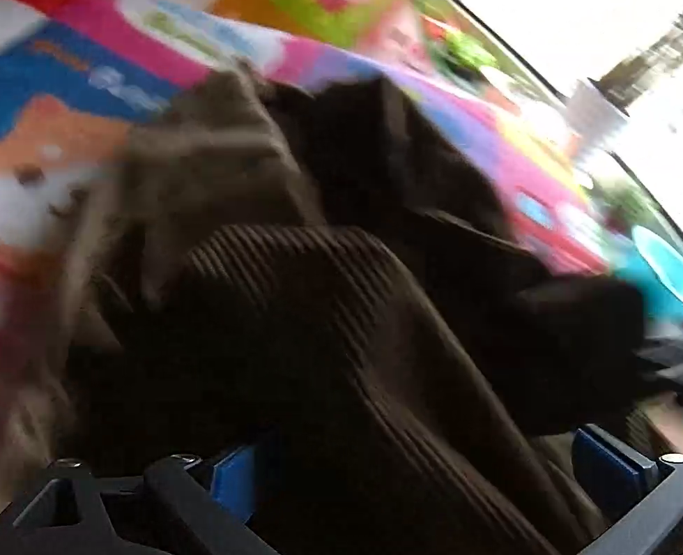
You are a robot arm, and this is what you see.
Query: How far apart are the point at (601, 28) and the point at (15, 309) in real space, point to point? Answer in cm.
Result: 260.4 cm.
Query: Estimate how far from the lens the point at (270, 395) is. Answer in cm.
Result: 13.2 cm.
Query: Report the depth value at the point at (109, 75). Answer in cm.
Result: 31.0 cm.
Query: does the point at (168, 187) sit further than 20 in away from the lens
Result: No.
